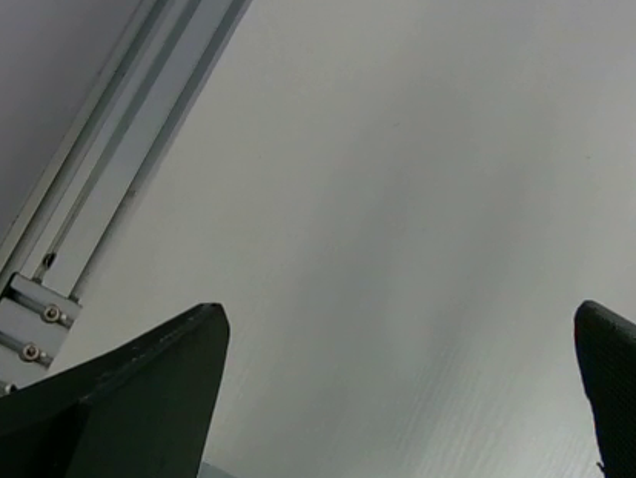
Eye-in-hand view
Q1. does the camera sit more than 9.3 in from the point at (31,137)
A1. yes

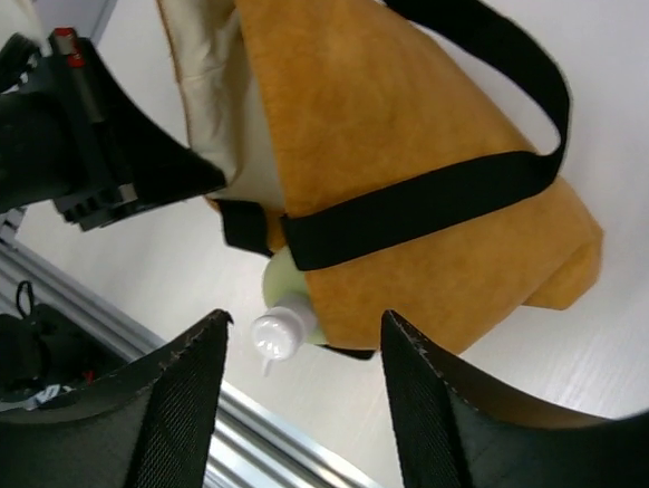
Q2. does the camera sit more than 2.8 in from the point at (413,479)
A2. yes

